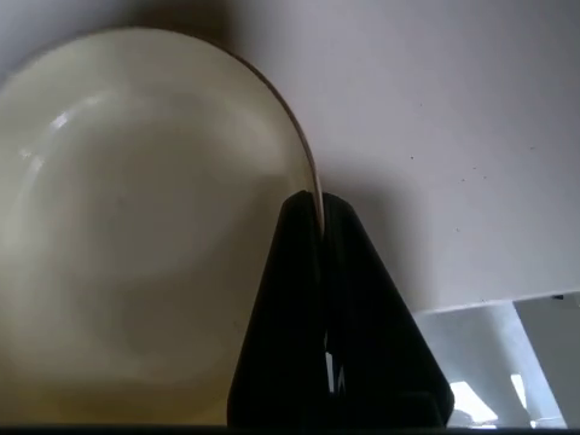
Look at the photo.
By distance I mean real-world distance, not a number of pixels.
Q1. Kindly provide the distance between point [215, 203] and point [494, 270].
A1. ~12.5 cm

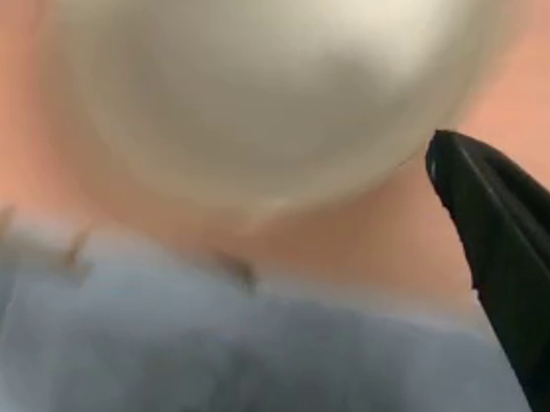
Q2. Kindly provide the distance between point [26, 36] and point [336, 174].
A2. ~14.8 cm

